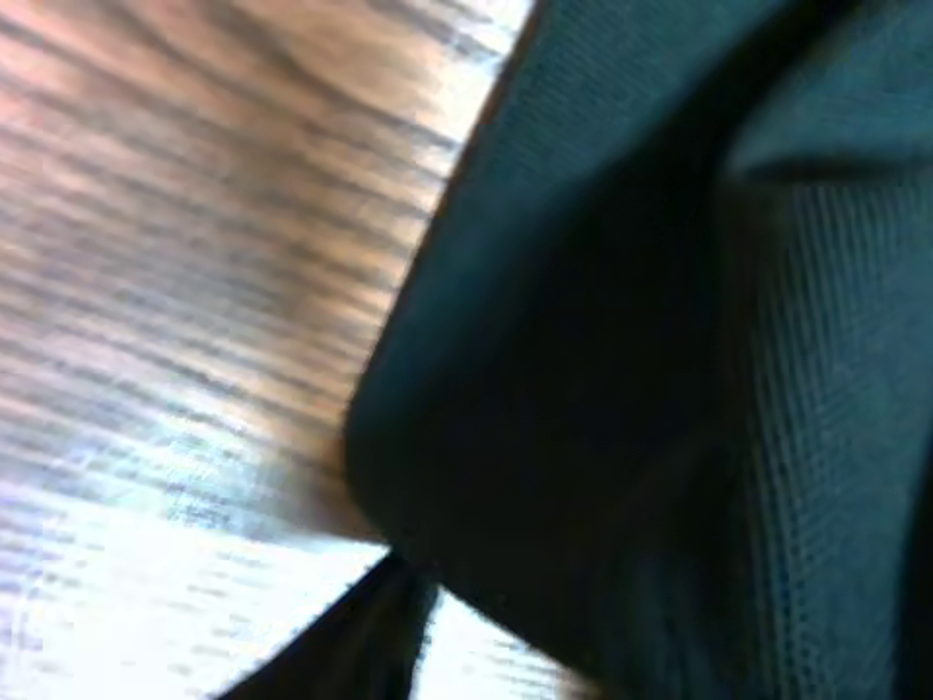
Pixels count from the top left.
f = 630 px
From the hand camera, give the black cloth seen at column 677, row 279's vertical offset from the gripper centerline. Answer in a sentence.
Jog 0.041 m up.

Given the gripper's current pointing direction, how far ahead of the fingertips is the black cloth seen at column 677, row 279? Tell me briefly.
Estimated 0.019 m.

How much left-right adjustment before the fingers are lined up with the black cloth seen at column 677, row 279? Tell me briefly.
0.021 m right, more or less.

